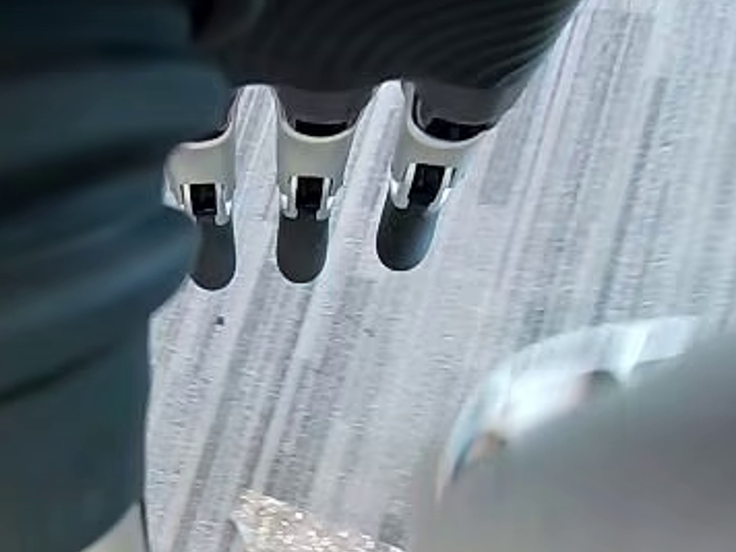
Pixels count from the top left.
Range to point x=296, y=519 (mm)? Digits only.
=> 573
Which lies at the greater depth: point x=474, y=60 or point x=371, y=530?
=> point x=371, y=530
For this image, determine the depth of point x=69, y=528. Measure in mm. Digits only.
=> 57
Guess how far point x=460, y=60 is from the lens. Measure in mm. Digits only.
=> 94
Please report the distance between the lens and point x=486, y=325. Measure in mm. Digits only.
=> 583
